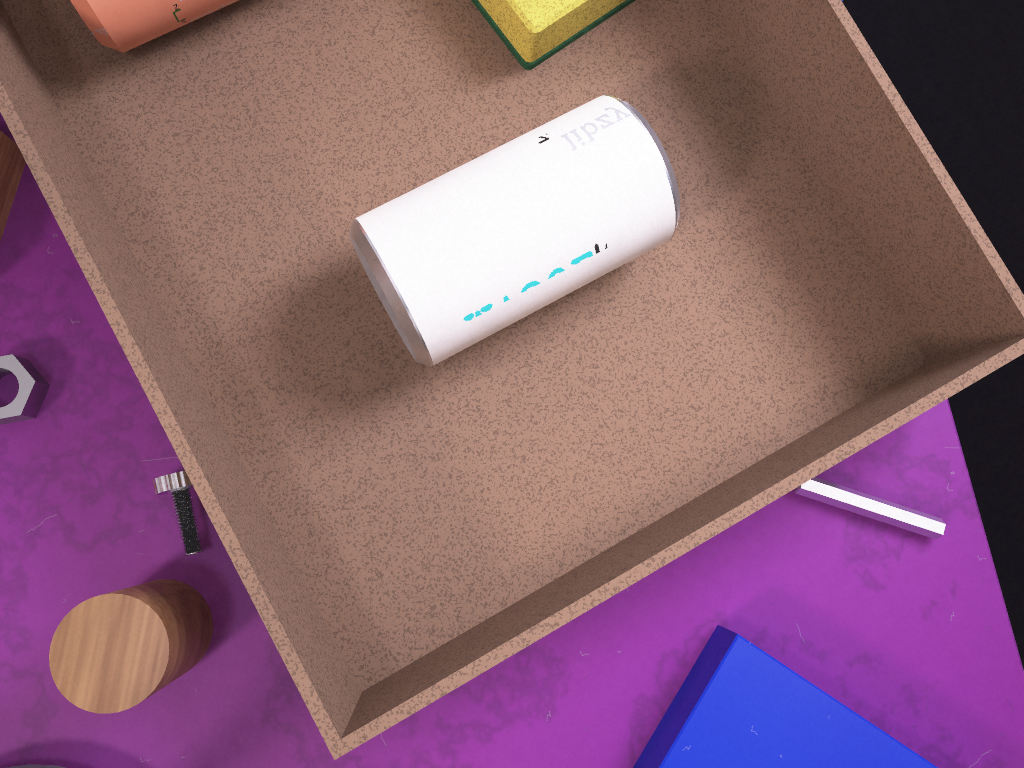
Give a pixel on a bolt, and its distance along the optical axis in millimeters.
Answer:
(182, 507), 350 millimeters

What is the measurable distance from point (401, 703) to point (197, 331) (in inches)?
7.21

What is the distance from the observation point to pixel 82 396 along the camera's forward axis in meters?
0.366

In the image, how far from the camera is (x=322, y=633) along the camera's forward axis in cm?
34.1

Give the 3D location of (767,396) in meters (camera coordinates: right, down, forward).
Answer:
(0.115, 0.006, 0.385)

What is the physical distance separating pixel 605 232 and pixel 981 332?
0.161 m

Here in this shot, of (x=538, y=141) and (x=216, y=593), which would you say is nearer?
(x=538, y=141)

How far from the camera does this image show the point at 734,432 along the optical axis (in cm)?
38.2

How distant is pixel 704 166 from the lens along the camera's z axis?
0.398m

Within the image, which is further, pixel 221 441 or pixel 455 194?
pixel 221 441

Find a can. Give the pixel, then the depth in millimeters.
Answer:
(518, 227), 320 millimeters

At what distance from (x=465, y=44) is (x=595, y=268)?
0.136 metres

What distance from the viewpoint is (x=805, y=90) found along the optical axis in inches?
14.78

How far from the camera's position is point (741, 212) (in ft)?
1.301

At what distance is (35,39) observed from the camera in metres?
0.382

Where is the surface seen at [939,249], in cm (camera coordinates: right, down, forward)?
(17.3, -5.5, 34.7)

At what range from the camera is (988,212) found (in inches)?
28.95

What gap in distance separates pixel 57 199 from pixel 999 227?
0.716m

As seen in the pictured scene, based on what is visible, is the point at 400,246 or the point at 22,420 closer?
the point at 400,246
